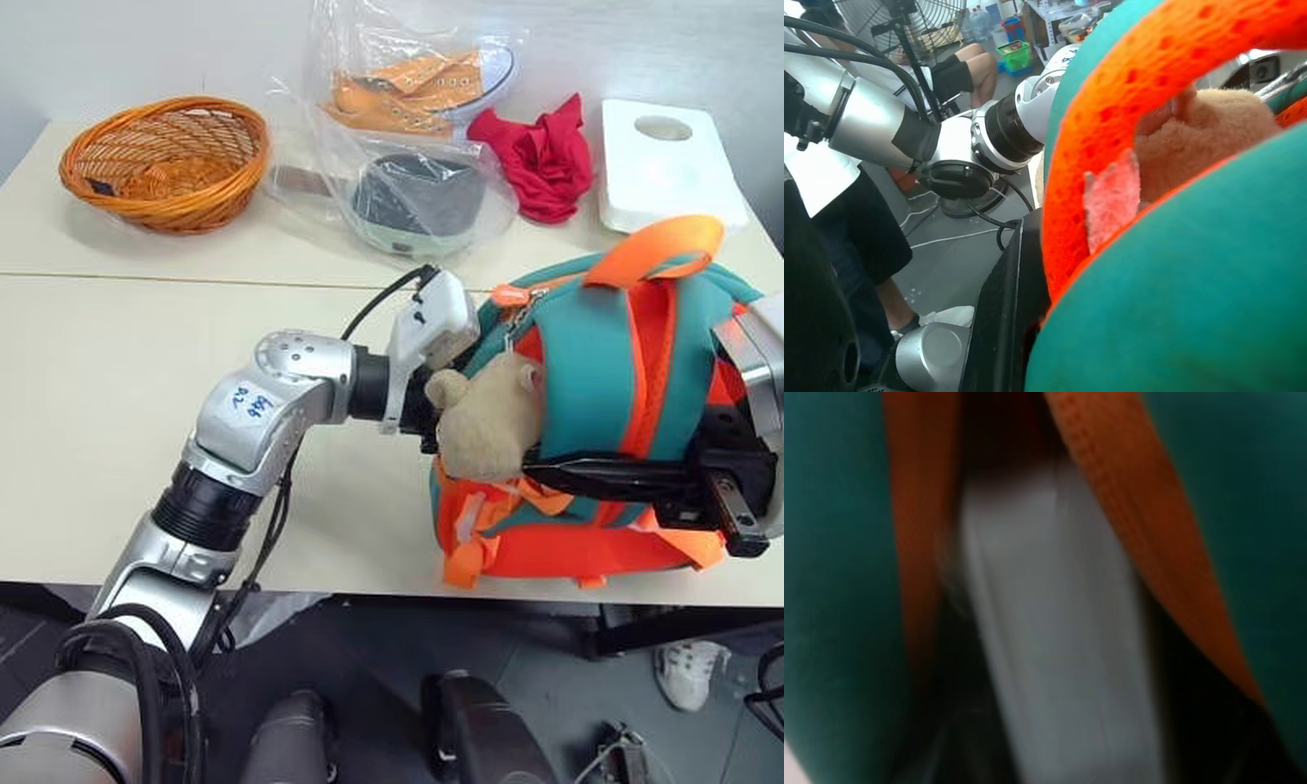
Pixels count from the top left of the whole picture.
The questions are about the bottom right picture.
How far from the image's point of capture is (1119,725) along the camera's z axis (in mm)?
60

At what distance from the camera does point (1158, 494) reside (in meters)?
0.05

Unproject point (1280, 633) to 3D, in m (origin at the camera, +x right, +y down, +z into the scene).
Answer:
(0.036, 0.007, 0.049)

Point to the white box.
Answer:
(1058, 637)

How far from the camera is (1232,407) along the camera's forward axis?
0.05m

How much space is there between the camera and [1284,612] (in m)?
0.05

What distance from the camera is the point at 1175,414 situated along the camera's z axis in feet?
0.16

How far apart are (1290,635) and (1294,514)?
1.8 centimetres

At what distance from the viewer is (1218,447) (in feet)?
0.15

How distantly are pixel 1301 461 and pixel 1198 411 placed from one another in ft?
0.05

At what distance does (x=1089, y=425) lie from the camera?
0.173ft

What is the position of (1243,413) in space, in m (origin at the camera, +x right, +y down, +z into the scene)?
(0.028, -0.025, 0.045)

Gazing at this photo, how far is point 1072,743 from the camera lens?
60 millimetres
